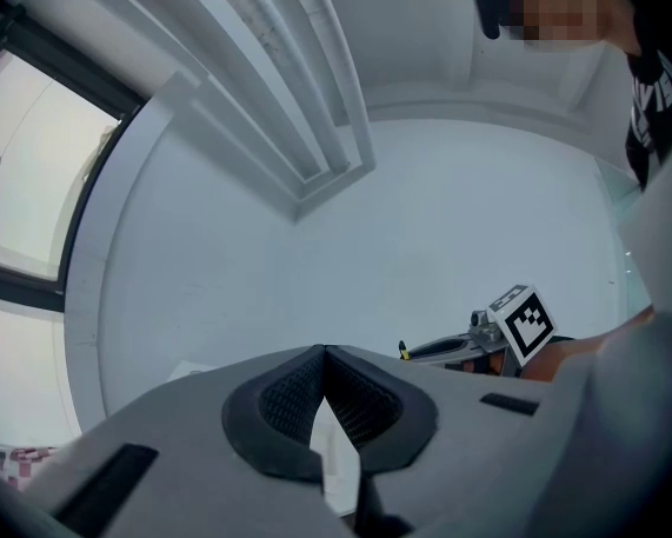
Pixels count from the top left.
For the point at (338, 177) versus the point at (370, 135), closer to the camera is the point at (370, 135).
Measured from the camera, the closer of the point at (318, 356) and the point at (172, 224) is the point at (318, 356).
The photo places the point at (353, 281) at a depth of 977 millimetres.
The camera is separated from the point at (292, 339) by 1024 millimetres.
